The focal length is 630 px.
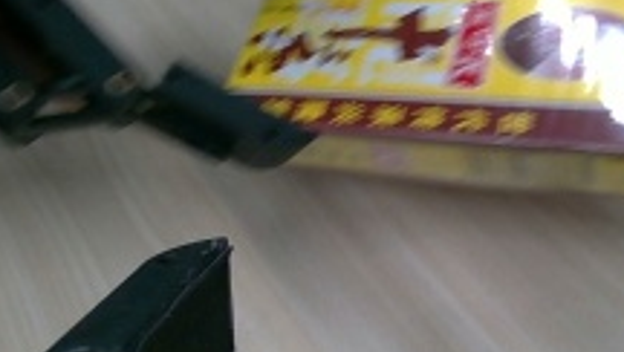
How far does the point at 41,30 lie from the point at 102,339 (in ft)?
0.341

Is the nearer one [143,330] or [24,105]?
[143,330]

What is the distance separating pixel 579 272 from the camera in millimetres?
174

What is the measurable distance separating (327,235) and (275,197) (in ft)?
0.089

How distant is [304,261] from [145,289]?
0.130m

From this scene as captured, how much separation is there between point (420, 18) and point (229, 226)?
101 millimetres

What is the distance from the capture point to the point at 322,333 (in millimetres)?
191

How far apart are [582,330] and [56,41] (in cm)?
15.1

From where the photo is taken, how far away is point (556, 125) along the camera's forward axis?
0.138 m

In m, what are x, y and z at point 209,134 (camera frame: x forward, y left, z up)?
(0.165, 0.025, 0.010)

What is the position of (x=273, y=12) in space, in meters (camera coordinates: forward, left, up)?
(0.194, 0.011, 0.048)

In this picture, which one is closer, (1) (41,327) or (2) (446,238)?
(2) (446,238)

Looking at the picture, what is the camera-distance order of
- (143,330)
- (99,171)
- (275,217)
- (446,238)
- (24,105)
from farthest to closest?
(99,171) → (275,217) → (446,238) → (24,105) → (143,330)

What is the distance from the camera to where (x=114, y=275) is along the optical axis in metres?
0.230

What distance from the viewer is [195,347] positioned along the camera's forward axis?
0.263 ft

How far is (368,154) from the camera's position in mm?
164

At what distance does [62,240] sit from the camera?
247 mm

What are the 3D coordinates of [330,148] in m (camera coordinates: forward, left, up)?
(0.169, -0.006, 0.007)

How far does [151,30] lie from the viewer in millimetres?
309

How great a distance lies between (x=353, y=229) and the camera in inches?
8.24

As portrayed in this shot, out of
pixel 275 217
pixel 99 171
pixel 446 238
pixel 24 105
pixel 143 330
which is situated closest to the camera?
pixel 143 330

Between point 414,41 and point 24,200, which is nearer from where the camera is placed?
point 414,41

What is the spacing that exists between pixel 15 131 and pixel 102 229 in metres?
0.102
